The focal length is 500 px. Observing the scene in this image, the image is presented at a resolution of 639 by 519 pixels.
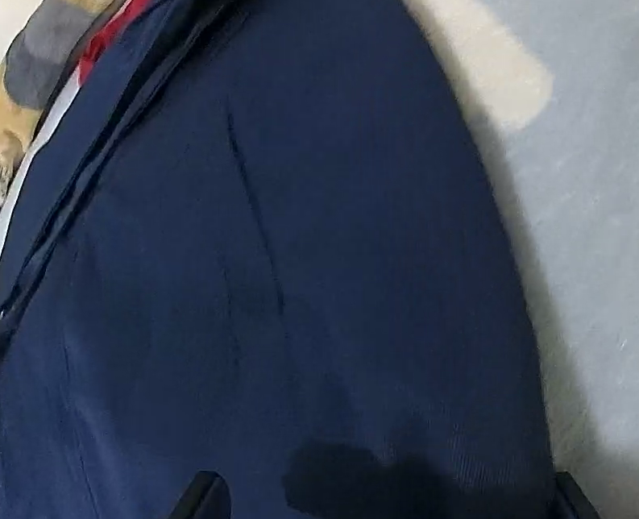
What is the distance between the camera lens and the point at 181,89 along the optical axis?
0.274m

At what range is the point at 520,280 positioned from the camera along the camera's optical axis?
0.109m

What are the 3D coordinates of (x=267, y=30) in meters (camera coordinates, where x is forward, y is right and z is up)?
(0.224, -0.028, 0.113)

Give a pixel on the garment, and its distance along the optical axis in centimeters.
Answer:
[292, 274], 15.9 centimeters

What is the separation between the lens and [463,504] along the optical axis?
0.324 feet

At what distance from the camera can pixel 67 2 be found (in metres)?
0.603

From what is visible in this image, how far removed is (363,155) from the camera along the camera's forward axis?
0.498 ft

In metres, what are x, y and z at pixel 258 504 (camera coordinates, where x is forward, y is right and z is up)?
(0.143, -0.021, -0.077)

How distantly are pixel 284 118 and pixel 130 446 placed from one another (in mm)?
155

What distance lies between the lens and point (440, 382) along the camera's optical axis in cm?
11.3

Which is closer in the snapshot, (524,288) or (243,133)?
(524,288)

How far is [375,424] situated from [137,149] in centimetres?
23.9

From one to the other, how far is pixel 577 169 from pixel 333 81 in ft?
0.319

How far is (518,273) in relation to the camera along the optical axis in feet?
0.359

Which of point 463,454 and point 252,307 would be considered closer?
point 463,454

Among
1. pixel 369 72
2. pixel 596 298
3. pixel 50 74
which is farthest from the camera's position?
pixel 50 74

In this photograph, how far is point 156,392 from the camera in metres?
0.198

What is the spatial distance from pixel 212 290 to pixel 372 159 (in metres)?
0.080

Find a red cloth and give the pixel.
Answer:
[115, 26]
